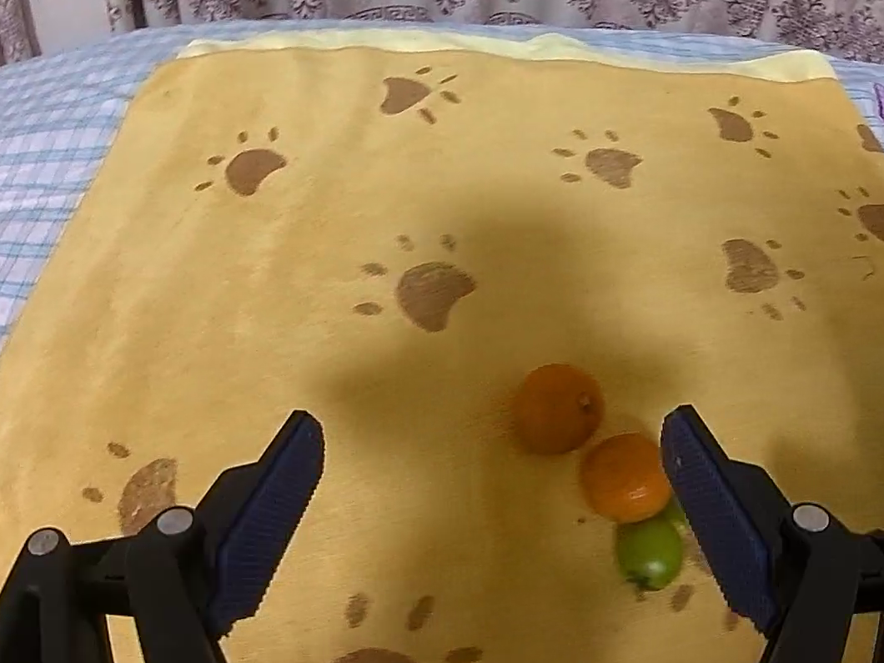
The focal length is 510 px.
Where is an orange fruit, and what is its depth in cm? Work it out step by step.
Pixel: (560, 402)
Opposite edges: (514, 417), (603, 399)
Size in the image = sqrt((603 - 514)**2 + (417 - 399)**2) = 91 px
Real size ~ 3.8 cm
Depth = focal length * real size / size in the image = 510 * 3.8 / 91 = 21.3 cm
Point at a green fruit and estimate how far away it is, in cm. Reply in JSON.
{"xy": [648, 549], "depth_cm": 17.2}
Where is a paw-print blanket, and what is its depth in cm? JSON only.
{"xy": [361, 228], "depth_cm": 28.0}
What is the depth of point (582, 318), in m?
0.26
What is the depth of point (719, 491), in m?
0.08
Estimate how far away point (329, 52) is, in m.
0.38
